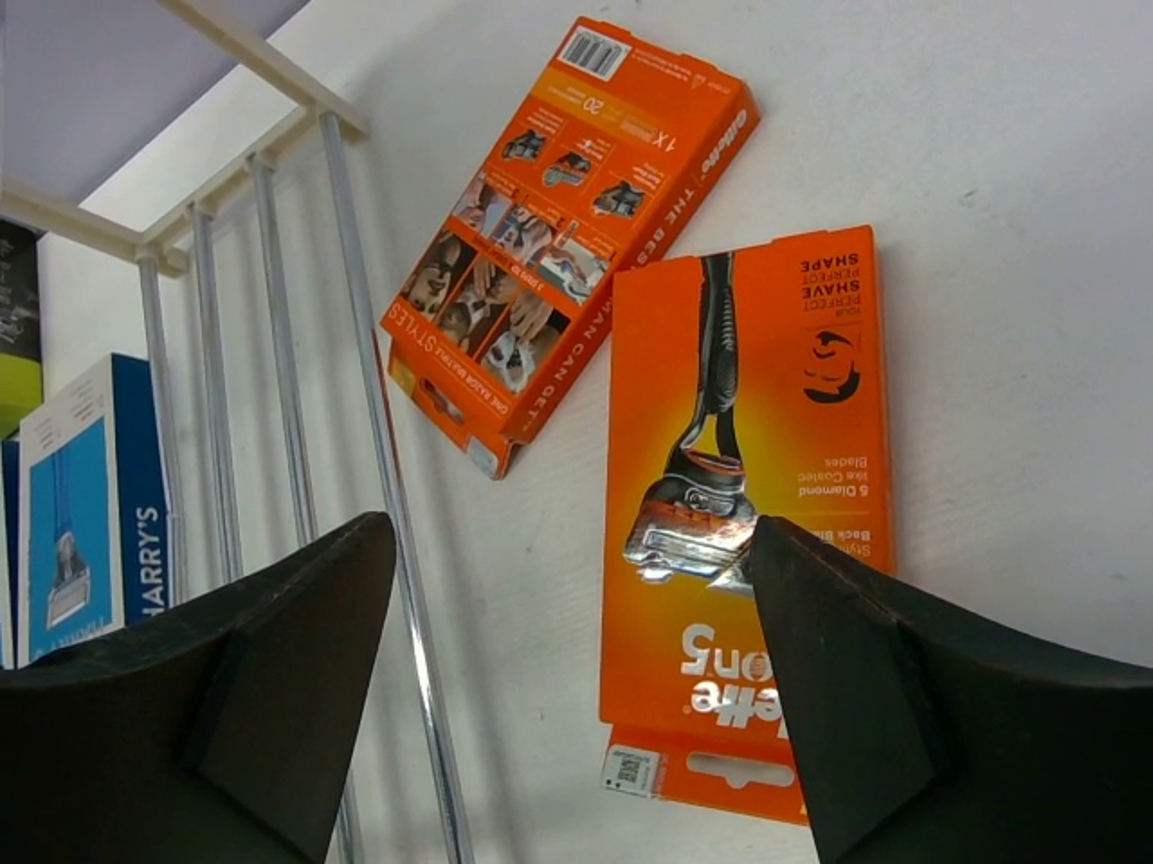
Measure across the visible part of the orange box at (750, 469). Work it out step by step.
Actual size ≈ 19.4 cm
Edges: (741, 811), (757, 248)
Size in pixels = √((757 - 741)² + (811 - 248)²) = 563 px
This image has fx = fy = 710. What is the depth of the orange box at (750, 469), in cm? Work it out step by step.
Depth = focal length · actual size / size in pixels = 710 · 19.4 / 563 = 24.5 cm
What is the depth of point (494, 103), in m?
0.372
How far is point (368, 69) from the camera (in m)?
0.430
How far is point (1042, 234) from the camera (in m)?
0.237
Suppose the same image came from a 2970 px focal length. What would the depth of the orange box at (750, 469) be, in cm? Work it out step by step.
Depth = focal length · actual size / size in pixels = 2970 · 19.4 / 563 = 102.3 cm
